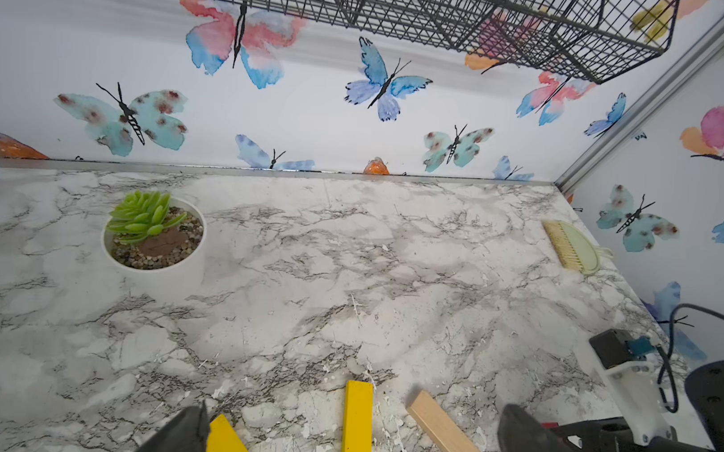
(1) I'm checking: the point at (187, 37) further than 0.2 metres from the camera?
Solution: yes
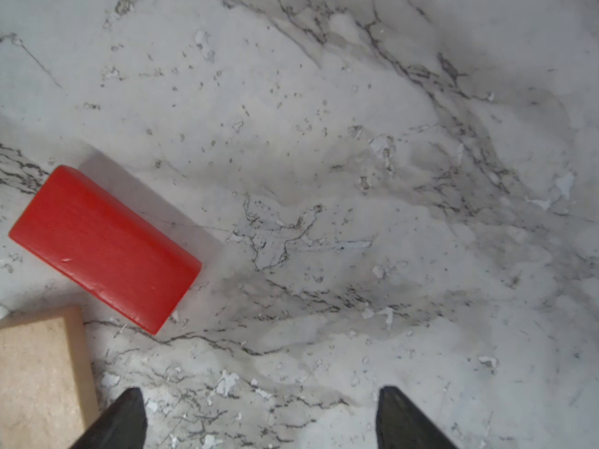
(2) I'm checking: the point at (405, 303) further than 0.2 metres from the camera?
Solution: no
